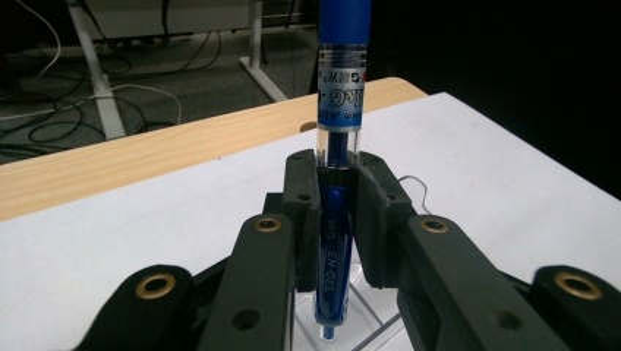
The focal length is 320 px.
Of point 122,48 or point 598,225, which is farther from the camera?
point 122,48

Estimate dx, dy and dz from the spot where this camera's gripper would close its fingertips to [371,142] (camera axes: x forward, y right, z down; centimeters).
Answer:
(28.6, 6.6, -4.3)

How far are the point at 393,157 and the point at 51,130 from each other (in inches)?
55.33

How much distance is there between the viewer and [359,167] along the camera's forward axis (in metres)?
0.105

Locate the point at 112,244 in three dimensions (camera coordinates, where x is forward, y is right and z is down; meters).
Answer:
(0.253, -0.159, 0.056)

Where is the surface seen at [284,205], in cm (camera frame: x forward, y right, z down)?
(8.3, -0.7, 0.8)

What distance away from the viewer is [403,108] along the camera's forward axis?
467 millimetres

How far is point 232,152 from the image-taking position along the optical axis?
0.378 metres

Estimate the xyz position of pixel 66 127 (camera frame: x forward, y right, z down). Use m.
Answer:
(1.256, -0.973, -0.191)

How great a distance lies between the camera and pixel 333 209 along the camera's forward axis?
0.104 m

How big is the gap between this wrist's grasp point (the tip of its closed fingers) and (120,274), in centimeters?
21.1

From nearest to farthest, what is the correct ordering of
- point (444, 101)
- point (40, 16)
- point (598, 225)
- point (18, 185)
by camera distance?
point (18, 185)
point (598, 225)
point (444, 101)
point (40, 16)

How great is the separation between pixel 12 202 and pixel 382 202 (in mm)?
354

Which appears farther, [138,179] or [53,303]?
[138,179]

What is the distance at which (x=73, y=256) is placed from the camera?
0.793ft

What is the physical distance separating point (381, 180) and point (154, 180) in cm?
27.3

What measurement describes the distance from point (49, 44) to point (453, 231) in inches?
79.51

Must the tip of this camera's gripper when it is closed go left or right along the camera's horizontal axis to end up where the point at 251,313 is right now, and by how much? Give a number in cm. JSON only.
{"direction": "left", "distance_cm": 1.9}

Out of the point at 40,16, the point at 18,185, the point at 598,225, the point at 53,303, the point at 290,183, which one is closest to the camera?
the point at 290,183

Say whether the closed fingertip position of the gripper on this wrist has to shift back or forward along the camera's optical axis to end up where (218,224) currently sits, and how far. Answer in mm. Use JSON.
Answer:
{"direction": "forward", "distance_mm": 170}

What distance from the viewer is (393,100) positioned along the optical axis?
0.526 m

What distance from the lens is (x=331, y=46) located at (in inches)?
3.59

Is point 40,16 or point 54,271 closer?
point 54,271

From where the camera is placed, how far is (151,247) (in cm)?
25.6

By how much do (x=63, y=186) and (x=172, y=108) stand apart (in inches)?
49.60

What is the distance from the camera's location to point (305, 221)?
0.267 feet

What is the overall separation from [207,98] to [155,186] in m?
1.367
